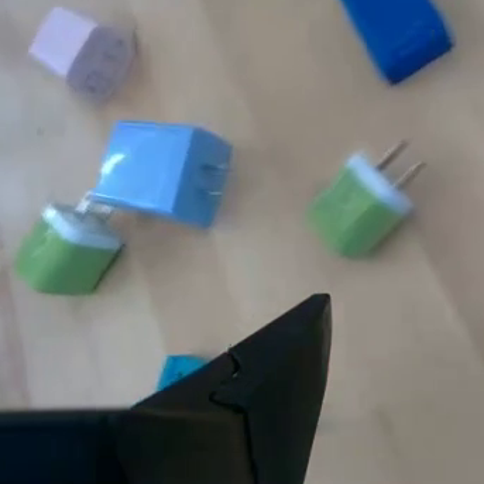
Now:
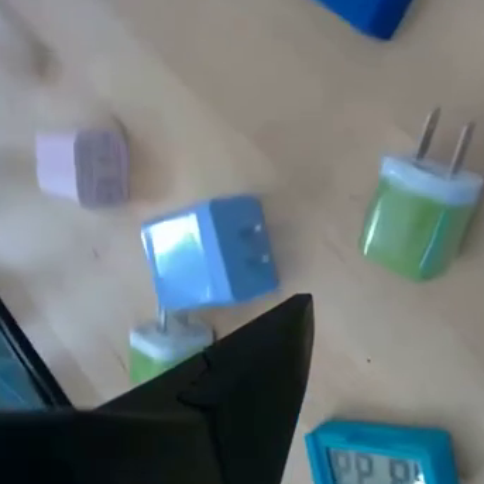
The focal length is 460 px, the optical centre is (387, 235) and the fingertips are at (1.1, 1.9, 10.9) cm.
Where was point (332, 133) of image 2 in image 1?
[318, 126]
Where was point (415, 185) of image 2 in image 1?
[369, 180]
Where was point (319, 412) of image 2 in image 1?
[185, 346]
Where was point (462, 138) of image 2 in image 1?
[411, 170]
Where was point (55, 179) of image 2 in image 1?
[51, 51]
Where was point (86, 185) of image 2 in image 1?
[80, 69]
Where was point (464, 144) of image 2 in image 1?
[412, 175]
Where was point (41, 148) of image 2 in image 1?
[52, 19]
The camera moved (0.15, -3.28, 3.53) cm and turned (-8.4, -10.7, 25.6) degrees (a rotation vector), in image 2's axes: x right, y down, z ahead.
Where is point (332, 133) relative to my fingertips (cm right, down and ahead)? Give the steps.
In image 1: (318, 126)
Lens distortion: small
With the camera's turn undone = (318, 126) rotated by (8.4, 10.7, -25.6) degrees = (345, 80)
Disparity in y = 80 - 133 = -53 px
Pixels from centre = 80 - 235 = -155 px
Depth = (focal length · move down - pixels from centre · move ahead) / disparity = (460 · (-3.28) - (-155) · 3.53) / (-53) = (-1508.8 - (-547.15)) / (-53) = -961.65 / (-53) = 18.1 cm
Right of the camera = (x - centre x) · depth / focal length = (332 - 387) · 18.1 / 460 = -2.2 cm
Down from the camera = (y - centre y) · depth / focal length = (133 - 235) · 18.1 / 460 = -4.0 cm
From the fingertips = (right, down, depth) - fingertips = (-2.2, -4.0, 18.1) - (1.1, 1.9, 10.9) = (-3.3, -5.9, 7.2) cm
Would the fingertips close on that exact spot? no
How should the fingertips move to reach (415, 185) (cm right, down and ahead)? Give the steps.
In image 1: (369, 180)
Lens distortion: small
With the camera's turn undone = (369, 180) rotated by (8.4, 10.7, -25.6) degrees = (415, 106)
Disparity in y = 106 - 185 = -79 px
Pixels from centre = 106 - 235 = -129 px
Depth = (focal length · move down - pixels from centre · move ahead) / disparity = (460 · (-3.28) - (-129) · 3.53) / (-79) = (-1508.8 - (-455.37)) / (-79) = -1053.43 / (-79) = 13.3 cm
Right of the camera = (x - centre x) · depth / focal length = (415 - 387) · 13.3 / 460 = 0.8 cm
Down from the camera = (y - centre y) · depth / focal length = (185 - 235) · 13.3 / 460 = -1.4 cm
From the fingertips = (right, down, depth) - fingertips = (0.8, -1.4, 13.3) - (1.1, 1.9, 10.9) = (-0.3, -3.3, 2.4) cm
Would the fingertips close on that exact spot? no
